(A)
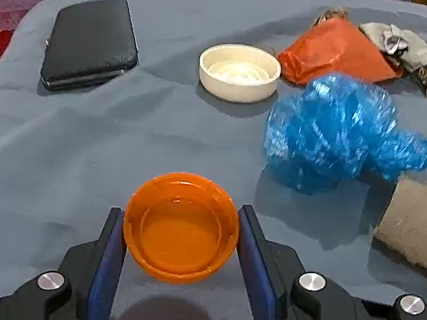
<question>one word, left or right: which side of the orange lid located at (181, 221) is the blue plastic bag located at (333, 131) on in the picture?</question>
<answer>Right.</answer>
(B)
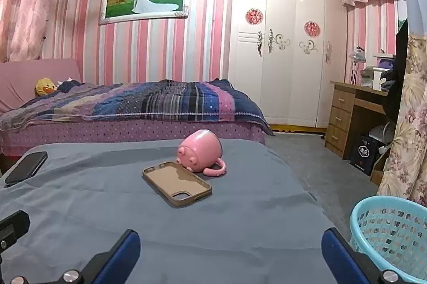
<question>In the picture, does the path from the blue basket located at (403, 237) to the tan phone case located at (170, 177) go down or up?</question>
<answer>Up.</answer>
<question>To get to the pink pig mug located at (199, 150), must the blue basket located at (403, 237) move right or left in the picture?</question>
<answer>Left.</answer>
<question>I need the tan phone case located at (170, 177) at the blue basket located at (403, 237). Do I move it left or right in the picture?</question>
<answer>Right.</answer>
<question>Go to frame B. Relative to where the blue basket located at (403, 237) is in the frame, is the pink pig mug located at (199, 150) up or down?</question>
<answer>Up.</answer>
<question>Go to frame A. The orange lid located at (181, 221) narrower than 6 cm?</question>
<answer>Yes.</answer>
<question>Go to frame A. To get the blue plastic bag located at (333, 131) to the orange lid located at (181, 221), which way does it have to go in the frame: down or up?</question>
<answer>Down.</answer>
